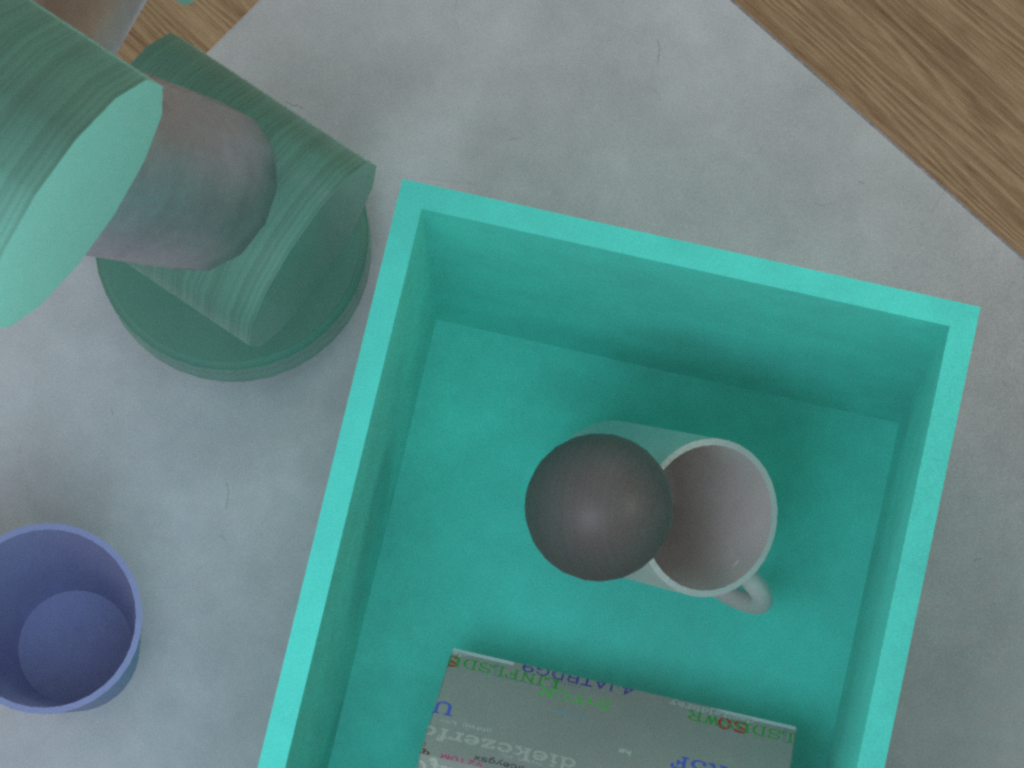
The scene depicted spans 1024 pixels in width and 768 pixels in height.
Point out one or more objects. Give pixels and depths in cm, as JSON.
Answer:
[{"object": "cup", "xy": [65, 620], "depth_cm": 169.6}]

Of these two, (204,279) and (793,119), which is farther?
(793,119)

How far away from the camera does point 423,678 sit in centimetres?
169.0

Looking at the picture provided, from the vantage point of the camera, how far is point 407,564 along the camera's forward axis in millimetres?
1702

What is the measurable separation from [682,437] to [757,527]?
59 mm

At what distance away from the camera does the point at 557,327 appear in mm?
1682

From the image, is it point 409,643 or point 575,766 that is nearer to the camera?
point 575,766

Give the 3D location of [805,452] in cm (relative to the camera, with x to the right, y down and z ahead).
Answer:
(14.6, 3.4, 171.2)

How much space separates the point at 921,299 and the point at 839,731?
0.797 feet

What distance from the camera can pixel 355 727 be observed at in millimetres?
1685

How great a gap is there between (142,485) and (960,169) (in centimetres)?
91.8

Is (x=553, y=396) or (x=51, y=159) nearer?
(x=51, y=159)

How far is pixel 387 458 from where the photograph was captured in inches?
64.01

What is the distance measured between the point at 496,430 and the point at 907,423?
0.209m

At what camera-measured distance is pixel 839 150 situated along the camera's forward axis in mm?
1747

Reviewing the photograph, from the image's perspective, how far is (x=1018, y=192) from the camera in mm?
2450

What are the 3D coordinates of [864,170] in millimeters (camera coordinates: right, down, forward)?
(179, -108, 1745)

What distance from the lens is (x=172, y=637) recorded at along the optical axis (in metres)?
1.698
